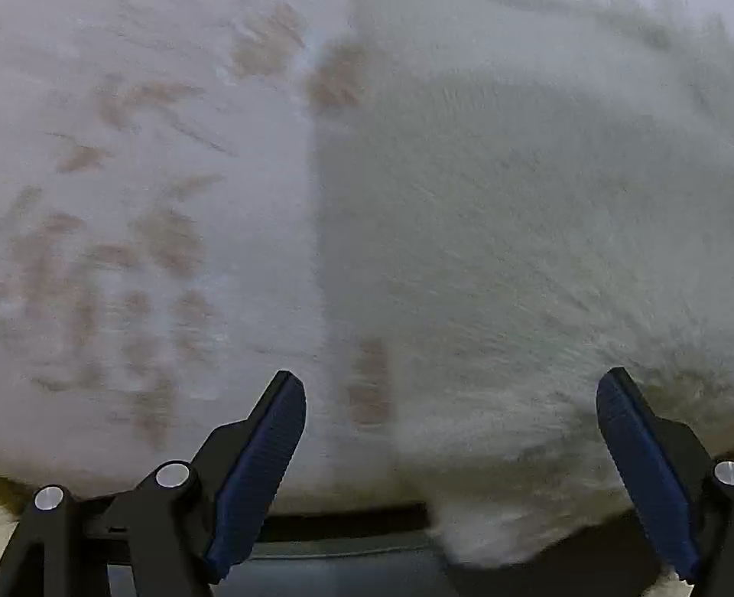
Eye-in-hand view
Is the surface at (x=384, y=364) further away from the camera than the surface at (x=91, y=74)? No
For the log: distance between the flower-patterned bed at (x=89, y=109) and the surface at (x=245, y=111)? Reply in plain English. My estimate is 10.4 cm.
How far away does the surface at (x=294, y=282) sit from the point where this was shot? Reply in plain English. I'd say 20.5 cm.
Estimate how far from the lens the flower-patterned bed at (x=89, y=109) is. Reply in plain English. Around 23.0 cm.
